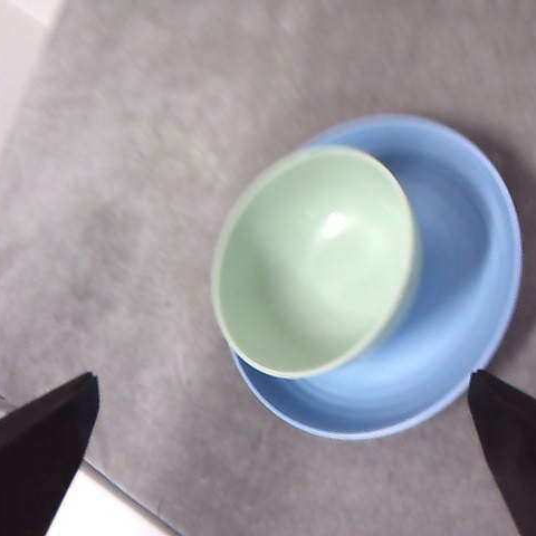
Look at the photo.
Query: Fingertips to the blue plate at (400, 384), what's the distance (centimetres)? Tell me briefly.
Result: approx 18.1 centimetres
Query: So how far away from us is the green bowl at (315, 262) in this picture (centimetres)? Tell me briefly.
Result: Maybe 34.5 centimetres.
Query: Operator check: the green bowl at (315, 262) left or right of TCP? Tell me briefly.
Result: right
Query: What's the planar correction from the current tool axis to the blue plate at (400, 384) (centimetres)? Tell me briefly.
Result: Move the gripper 6.6 centimetres right and 9.5 centimetres down.
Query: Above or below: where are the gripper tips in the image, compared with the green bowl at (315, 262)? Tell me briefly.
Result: In the image, the gripper tips are below the green bowl at (315, 262).
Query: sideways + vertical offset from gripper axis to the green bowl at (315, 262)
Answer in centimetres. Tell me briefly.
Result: The gripper should go 2.1 centimetres right and 5.0 centimetres down.
